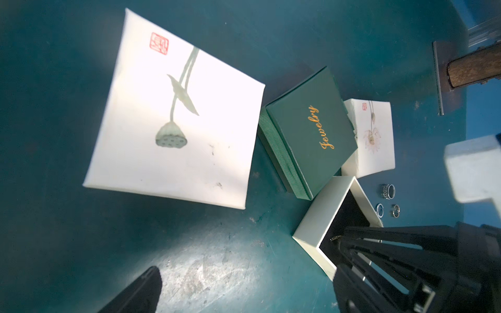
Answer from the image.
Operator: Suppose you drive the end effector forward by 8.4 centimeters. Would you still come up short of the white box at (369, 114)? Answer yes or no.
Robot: yes
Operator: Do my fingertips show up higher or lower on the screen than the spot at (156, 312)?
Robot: higher
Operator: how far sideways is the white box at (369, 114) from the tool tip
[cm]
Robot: right by 14.7 centimeters
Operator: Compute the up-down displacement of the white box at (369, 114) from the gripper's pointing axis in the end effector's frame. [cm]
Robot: up by 4.3 centimeters
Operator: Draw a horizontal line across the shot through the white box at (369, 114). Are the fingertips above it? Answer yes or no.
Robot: no
